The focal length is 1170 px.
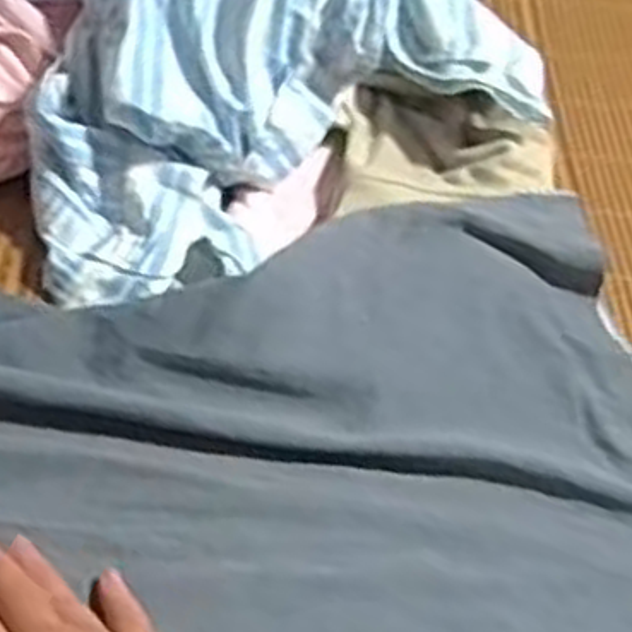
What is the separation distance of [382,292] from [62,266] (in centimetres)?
18.6

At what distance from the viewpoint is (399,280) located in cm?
68.8

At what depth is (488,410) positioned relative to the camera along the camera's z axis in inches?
26.06

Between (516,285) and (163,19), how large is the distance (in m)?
0.266

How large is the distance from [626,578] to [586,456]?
0.258 ft

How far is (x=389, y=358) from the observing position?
0.662 m

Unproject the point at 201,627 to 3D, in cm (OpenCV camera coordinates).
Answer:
(-5.3, 14.3, 53.2)

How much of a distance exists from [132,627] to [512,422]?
0.842 ft

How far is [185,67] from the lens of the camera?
707mm

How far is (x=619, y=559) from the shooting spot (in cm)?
60.0

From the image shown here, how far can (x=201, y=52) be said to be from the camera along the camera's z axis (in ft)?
2.260

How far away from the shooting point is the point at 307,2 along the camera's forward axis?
2.301 feet

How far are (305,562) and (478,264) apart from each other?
0.753 ft

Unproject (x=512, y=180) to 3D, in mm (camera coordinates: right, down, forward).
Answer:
(121, -84, 752)

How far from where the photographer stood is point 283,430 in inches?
24.64

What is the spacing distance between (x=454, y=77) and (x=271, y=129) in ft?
0.410

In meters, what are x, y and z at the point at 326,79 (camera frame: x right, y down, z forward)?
(0.006, -0.147, 0.740)

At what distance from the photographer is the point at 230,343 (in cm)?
63.4
